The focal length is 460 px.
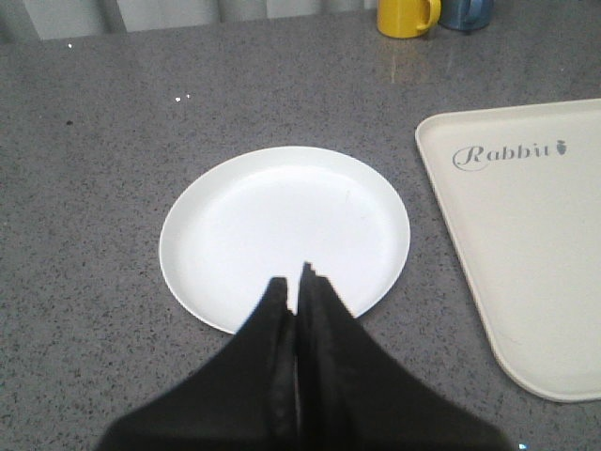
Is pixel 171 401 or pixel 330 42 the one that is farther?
pixel 330 42

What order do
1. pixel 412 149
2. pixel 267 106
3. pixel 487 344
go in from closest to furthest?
1. pixel 487 344
2. pixel 412 149
3. pixel 267 106

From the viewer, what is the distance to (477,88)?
482mm

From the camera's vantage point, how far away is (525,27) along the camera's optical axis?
1.855 ft

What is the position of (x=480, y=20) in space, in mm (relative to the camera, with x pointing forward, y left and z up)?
(562, -217, 223)

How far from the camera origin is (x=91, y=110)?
0.511m

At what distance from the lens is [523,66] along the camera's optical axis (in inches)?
19.86

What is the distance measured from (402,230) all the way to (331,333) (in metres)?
0.260

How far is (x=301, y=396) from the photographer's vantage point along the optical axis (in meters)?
0.101

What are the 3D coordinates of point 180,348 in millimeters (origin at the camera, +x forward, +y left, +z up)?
(304, 79, -94)

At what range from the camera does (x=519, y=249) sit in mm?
331

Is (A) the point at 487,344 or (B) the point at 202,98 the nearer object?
(A) the point at 487,344

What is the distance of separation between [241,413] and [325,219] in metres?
0.313

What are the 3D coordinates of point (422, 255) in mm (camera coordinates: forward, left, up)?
(340, -89, -37)

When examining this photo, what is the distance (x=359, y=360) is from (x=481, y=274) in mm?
268

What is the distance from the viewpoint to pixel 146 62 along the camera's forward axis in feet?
1.900

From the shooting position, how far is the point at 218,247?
0.359 m

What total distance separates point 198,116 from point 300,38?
189 mm

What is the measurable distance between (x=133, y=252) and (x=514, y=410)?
0.928 feet

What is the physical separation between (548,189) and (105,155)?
39.8 centimetres

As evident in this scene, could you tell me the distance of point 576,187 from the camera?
366 mm

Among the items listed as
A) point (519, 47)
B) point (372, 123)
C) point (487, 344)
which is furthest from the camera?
point (519, 47)

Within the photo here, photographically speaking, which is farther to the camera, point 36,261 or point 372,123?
point 372,123
